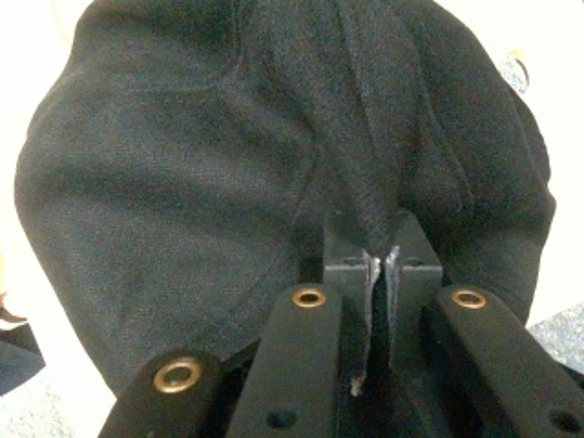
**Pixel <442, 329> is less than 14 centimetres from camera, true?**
yes

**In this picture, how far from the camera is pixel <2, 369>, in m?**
Roughly 0.453 metres.

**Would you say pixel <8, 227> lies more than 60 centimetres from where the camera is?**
no

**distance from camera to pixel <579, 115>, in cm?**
Maybe 40.8 centimetres.

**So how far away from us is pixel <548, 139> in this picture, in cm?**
40.4 centimetres from the camera.

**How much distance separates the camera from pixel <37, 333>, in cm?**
The camera is 34.8 centimetres from pixel <37, 333>.

